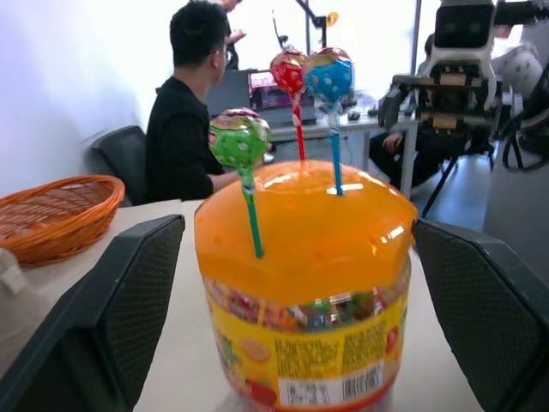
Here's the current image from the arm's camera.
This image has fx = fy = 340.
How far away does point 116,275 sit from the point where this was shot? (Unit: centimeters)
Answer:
6.4 centimeters
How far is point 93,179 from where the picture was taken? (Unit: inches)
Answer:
27.0 inches
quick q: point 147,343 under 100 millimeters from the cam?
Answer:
Yes
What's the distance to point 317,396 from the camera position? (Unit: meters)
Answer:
0.166 meters
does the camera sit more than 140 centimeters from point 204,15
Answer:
No
